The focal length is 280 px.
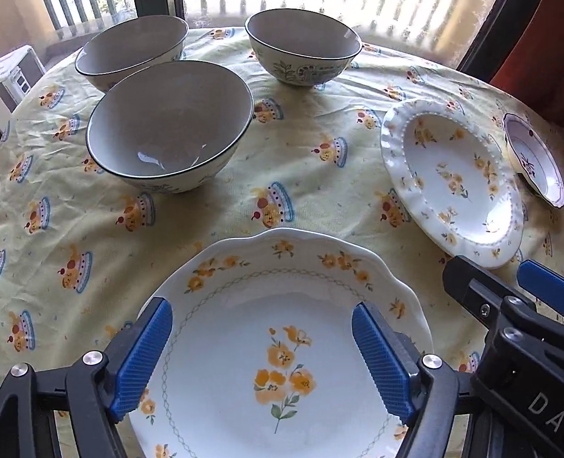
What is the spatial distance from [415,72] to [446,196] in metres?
0.24

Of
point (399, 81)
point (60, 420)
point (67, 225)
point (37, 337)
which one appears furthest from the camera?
point (399, 81)

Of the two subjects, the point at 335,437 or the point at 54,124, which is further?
the point at 54,124

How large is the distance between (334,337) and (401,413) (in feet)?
0.48

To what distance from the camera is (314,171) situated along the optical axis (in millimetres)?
252

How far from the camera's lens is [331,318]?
0.674 ft

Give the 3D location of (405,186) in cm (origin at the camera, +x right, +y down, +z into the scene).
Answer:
(10.8, -3.7, 22.6)

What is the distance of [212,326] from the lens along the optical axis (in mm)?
188

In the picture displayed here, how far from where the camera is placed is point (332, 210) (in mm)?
244

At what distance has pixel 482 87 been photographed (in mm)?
401

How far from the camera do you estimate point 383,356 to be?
7.9cm

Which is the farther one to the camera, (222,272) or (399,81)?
(399,81)

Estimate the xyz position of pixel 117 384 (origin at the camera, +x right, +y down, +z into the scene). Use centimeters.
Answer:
(-4.5, 4.4, 6.0)

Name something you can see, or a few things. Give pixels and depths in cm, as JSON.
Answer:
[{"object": "bowls", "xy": [171, 127], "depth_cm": 21.7}, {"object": "scalloped plate", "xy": [285, 365], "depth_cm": 18.8}]

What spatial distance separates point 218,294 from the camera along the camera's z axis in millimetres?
189

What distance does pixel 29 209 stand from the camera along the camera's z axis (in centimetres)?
20.0

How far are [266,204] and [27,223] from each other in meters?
0.24

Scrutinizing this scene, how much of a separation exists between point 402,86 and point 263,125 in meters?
0.23
